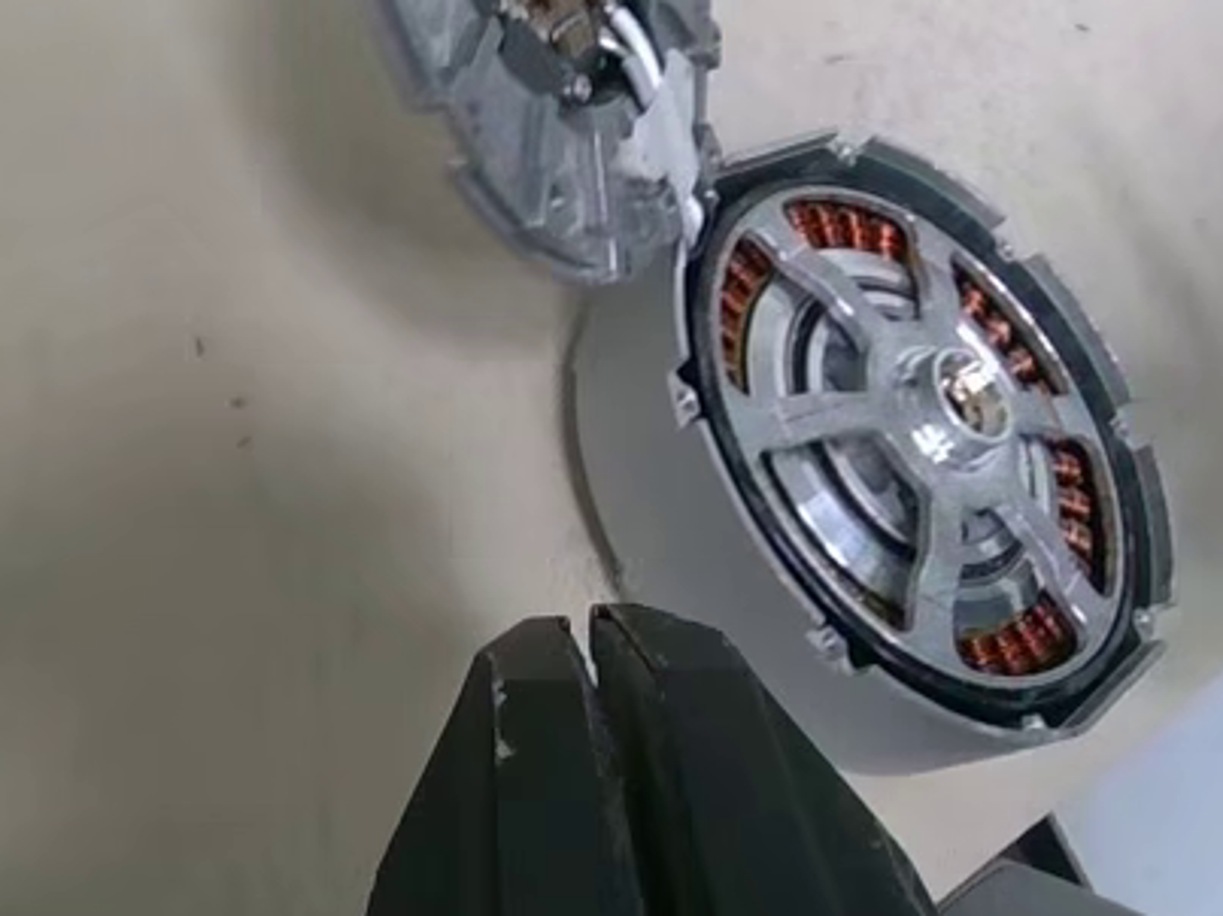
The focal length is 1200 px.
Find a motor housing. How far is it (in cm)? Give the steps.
Location: (708, 574)
Edges: (675, 276), (1117, 696)
Size in pixels = √((1117 − 675)² + (696 − 276)²) = 610 px
Physical size ≈ 8.1 cm
Depth = focal length × physical size / size in pixels = 1200 × 8.1 / 610 = 15.9 cm
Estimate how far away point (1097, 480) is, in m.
0.177
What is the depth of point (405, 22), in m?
0.104
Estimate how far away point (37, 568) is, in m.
0.126
